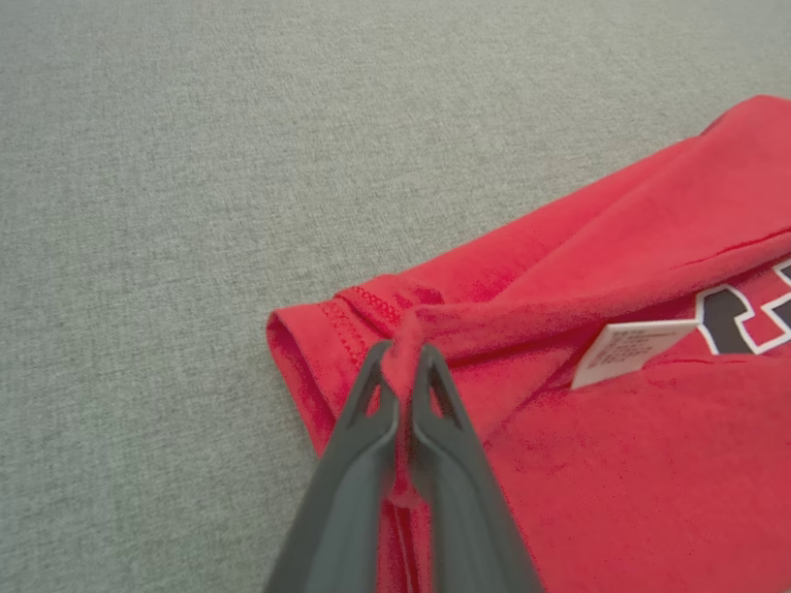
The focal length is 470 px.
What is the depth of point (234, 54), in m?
0.23
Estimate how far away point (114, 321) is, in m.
0.15
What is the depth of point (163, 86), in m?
0.21
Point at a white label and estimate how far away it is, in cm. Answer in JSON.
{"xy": [627, 351], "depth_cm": 13.7}
